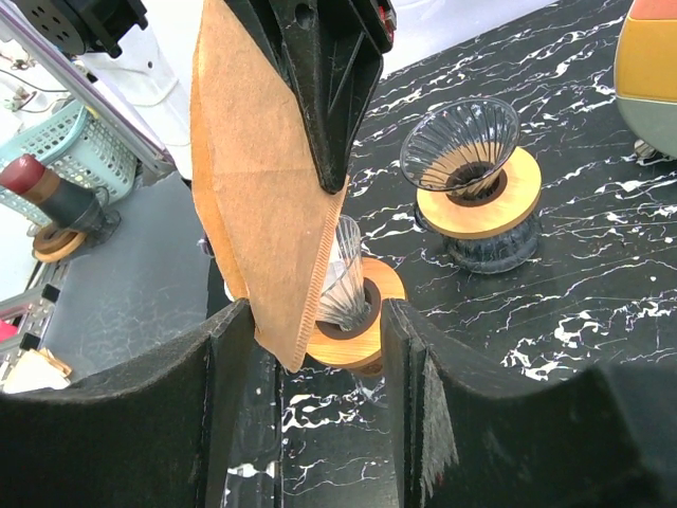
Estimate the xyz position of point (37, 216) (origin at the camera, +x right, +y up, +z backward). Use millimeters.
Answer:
(-608, 84, -830)

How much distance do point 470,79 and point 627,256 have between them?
0.395m

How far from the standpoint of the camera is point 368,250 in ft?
1.856

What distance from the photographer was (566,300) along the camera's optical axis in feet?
1.396

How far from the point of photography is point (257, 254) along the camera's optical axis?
0.534 feet

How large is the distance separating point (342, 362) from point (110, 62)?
1.229ft

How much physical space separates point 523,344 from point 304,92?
346mm

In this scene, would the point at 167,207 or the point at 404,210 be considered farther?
the point at 167,207

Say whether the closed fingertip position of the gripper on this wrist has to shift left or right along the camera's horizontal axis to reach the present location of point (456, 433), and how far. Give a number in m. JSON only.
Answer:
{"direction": "right", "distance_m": 0.026}

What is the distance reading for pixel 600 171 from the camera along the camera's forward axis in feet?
1.610

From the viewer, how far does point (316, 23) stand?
0.172 m

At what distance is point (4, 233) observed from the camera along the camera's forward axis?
1.095 meters

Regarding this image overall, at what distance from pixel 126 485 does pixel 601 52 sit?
75.3cm

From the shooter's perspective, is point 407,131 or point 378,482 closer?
point 378,482

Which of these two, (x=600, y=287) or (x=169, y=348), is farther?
(x=600, y=287)

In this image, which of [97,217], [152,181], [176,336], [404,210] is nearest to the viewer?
[404,210]

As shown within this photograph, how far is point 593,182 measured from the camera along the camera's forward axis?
487mm

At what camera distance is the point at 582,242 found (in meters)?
0.452

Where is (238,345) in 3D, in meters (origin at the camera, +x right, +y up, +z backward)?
(-0.030, -0.026, -0.122)

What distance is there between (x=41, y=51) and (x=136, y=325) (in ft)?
1.633

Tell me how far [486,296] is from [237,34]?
0.387 m

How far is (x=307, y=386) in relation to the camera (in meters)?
0.488

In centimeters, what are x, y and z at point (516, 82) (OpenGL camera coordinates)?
(27.2, 26.9, -63.2)

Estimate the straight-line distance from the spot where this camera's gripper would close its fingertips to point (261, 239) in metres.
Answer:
0.037

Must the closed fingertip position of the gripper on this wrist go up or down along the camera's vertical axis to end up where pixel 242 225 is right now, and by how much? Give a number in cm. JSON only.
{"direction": "up", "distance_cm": 2.9}

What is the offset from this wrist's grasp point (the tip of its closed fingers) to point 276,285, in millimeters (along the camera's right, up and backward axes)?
(-17, 6, -20)

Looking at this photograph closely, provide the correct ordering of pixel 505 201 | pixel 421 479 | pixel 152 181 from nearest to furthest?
pixel 421 479, pixel 505 201, pixel 152 181
